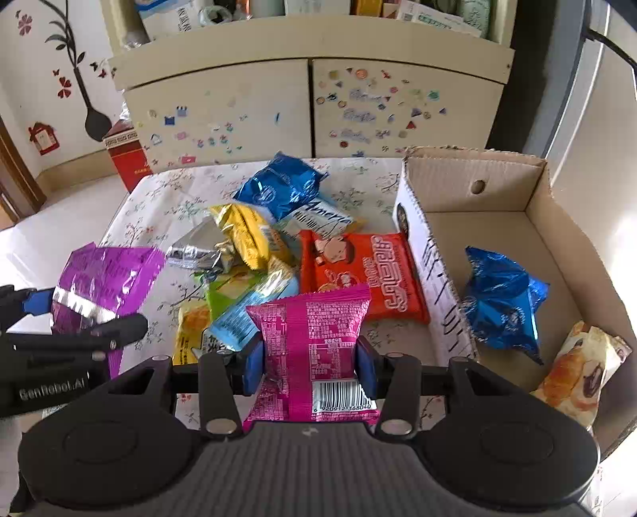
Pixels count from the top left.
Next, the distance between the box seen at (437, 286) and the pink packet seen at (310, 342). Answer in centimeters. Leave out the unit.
13.3
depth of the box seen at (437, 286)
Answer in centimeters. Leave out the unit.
20.6
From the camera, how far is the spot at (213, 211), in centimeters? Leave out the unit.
24.5
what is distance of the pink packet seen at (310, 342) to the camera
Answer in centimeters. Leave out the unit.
11.5
